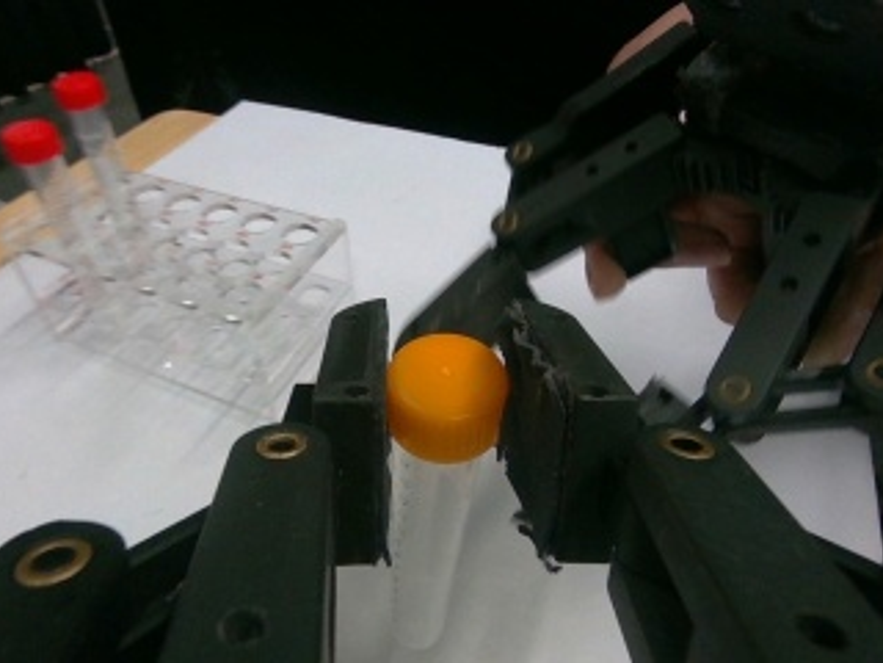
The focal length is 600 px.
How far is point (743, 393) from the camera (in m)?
0.11
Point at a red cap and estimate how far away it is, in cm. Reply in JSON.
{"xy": [28, 136], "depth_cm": 24.6}
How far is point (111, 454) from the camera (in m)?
0.28
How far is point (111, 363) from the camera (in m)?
0.33
